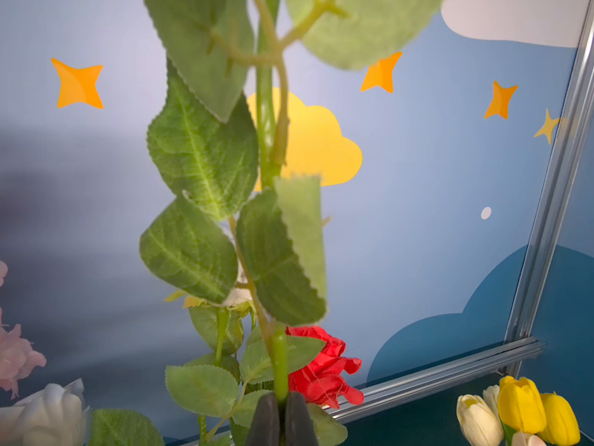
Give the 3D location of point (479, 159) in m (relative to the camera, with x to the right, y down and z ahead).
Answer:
(0.323, -0.104, 0.502)

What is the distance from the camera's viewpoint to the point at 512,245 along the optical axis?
0.591 metres

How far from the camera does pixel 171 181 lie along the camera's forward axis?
7.7 cm

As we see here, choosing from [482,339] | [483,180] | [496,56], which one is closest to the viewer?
[496,56]

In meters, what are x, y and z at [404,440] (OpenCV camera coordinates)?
(0.207, 0.393, 0.510)

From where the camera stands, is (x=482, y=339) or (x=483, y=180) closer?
(x=483, y=180)

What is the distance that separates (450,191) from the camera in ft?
1.641

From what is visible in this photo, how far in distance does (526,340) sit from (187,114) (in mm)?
865

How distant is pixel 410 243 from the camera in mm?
504

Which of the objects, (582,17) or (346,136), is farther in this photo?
(582,17)

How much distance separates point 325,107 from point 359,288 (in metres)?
0.293

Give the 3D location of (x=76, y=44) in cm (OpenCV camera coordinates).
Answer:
(-23.0, -17.4, 28.4)

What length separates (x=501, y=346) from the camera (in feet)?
2.092

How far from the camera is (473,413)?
0.823 feet

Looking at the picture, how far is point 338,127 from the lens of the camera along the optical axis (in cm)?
40.6

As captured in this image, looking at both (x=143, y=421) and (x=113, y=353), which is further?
(x=113, y=353)

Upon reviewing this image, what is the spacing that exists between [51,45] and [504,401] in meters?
0.552

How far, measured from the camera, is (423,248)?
51.7cm

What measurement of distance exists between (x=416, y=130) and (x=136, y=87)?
1.304 ft

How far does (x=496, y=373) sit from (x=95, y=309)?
0.839m

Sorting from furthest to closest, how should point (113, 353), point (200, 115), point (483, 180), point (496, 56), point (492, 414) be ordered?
point (483, 180) → point (496, 56) → point (113, 353) → point (492, 414) → point (200, 115)

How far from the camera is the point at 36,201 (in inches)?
11.86

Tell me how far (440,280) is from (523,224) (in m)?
0.211
